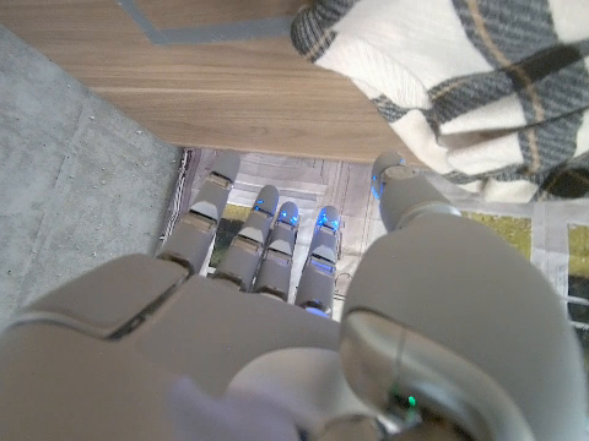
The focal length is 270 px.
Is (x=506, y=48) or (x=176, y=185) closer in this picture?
(x=506, y=48)

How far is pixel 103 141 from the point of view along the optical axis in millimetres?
492

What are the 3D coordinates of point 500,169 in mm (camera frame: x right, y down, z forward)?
(212, -48, 284)

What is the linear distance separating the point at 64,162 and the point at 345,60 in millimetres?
458

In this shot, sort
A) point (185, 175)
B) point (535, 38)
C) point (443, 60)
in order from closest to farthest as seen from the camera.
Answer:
point (535, 38), point (443, 60), point (185, 175)

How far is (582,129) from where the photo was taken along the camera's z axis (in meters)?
0.216

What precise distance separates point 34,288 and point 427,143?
1.959 ft

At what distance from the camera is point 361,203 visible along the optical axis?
0.472 m

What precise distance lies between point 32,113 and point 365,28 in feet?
1.524

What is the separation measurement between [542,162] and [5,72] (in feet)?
2.066

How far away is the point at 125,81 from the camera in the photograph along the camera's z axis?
1.323 ft

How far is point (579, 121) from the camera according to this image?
0.212 meters

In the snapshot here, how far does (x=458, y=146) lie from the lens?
282mm

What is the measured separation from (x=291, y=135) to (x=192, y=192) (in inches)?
10.18

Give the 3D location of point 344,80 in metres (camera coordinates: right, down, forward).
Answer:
(0.052, -0.136, 0.293)

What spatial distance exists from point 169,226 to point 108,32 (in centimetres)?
34.0

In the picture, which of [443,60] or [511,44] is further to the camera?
[443,60]

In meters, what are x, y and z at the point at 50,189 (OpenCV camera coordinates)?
(-0.381, -0.045, 0.428)

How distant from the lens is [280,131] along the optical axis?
433 millimetres

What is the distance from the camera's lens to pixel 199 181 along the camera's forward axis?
22.41 inches

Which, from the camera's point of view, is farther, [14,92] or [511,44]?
[14,92]

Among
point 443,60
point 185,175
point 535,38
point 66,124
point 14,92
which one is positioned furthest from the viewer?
point 185,175

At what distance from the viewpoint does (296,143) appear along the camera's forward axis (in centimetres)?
45.9
